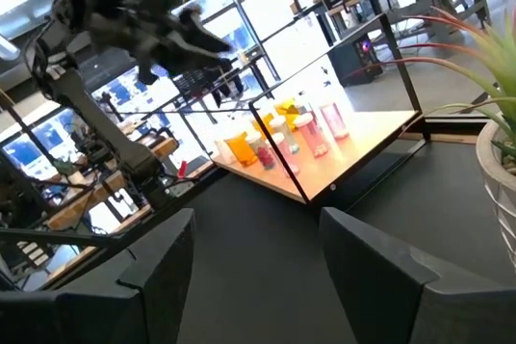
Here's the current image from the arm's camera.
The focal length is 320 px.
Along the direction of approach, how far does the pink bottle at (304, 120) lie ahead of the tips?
~412 mm.
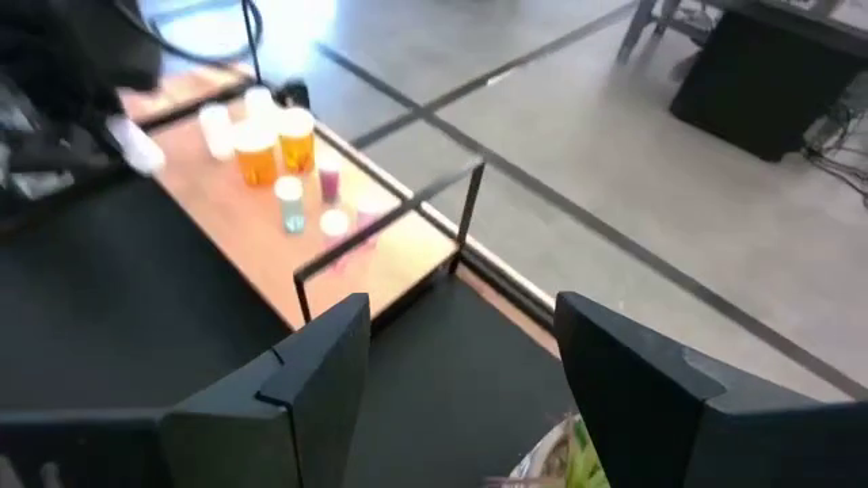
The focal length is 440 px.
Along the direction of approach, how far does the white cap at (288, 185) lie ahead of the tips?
~354 mm.
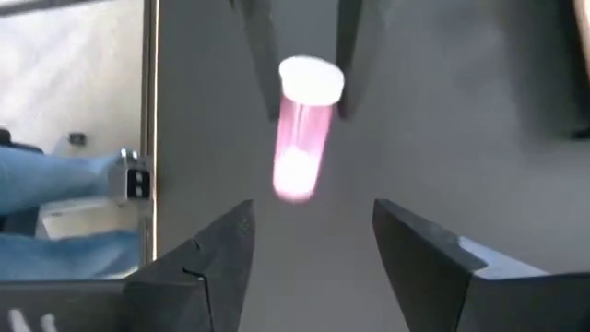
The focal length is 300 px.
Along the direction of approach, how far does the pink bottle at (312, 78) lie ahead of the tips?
~26 mm.
